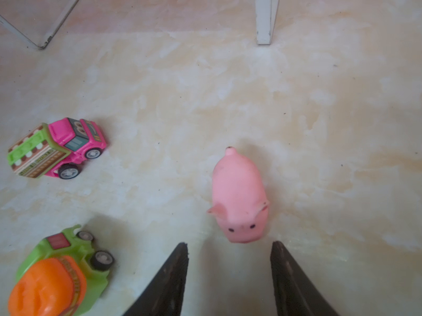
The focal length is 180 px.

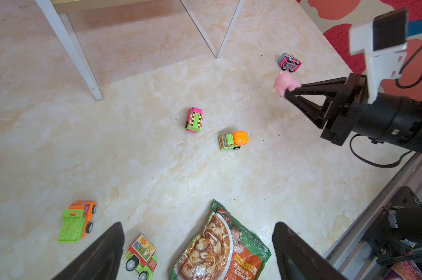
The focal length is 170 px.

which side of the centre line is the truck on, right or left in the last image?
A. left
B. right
A
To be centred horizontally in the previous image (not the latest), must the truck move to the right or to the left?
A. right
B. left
A
